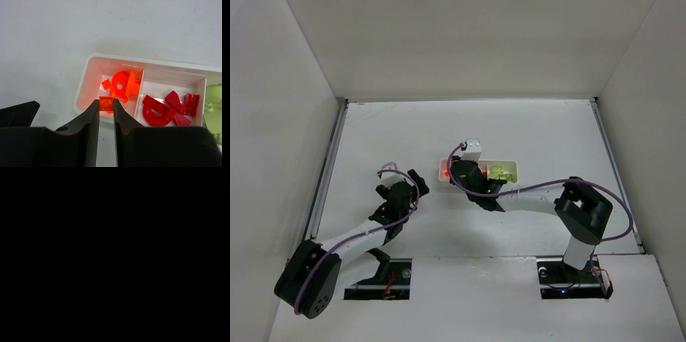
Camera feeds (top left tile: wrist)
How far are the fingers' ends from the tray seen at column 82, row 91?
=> approx. 7.4 centimetres
